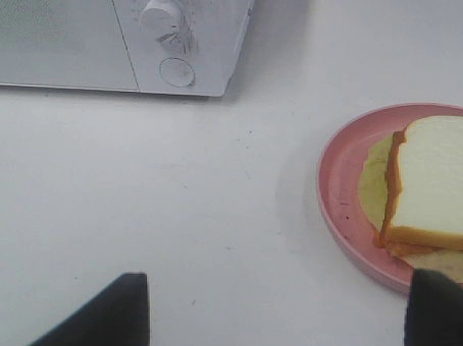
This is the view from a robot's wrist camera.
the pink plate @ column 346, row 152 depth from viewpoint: 47.4 centimetres.
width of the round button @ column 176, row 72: 3.4 centimetres.
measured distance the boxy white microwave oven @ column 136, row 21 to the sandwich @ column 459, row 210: 33.1 centimetres.
